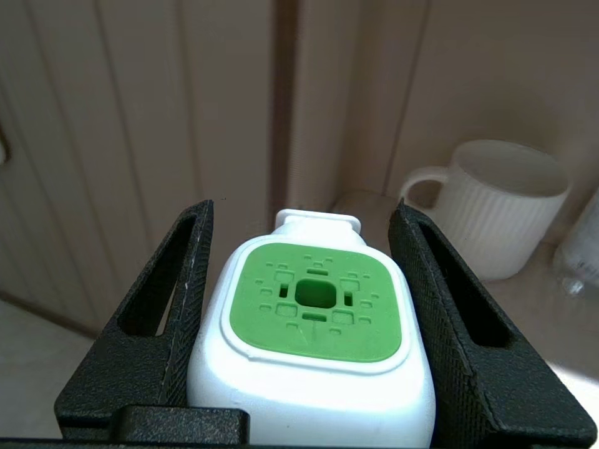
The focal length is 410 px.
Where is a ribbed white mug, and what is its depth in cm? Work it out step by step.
Position in the image: (478, 225)
Edges: (453, 154), (539, 241)
Span in the image = sqrt((539 - 453)^2 + (241 - 154)^2) = 122 px
True span ≈ 9.9 cm
Distance from the camera = focal length * true span / span in the image = 410 * 9.9 / 122 = 33.3 cm
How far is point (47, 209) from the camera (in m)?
0.847
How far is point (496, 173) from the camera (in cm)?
35.8
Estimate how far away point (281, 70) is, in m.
0.248
